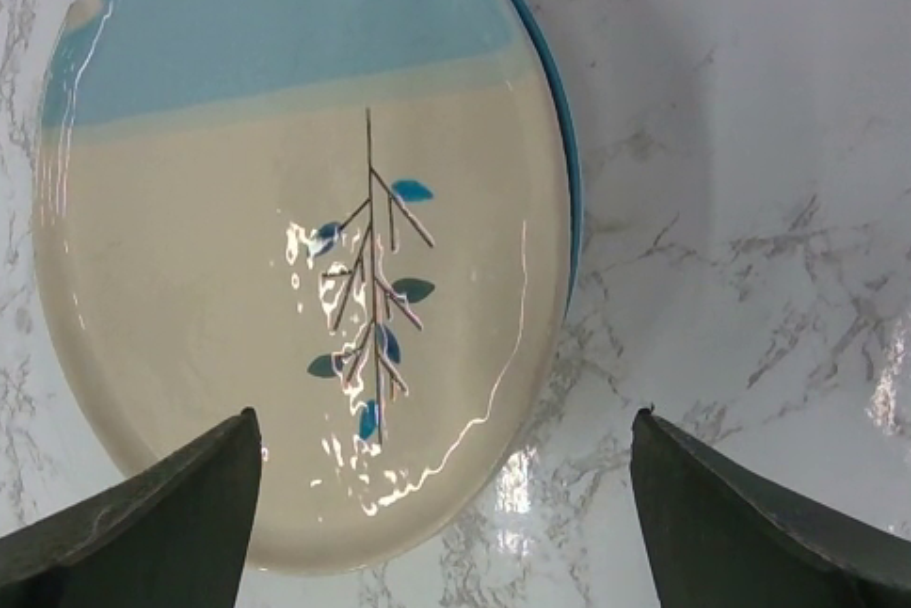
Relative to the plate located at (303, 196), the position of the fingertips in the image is lower.
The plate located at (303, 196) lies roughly 9.5 cm from the fingertips.
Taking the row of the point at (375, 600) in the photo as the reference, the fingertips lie above it.
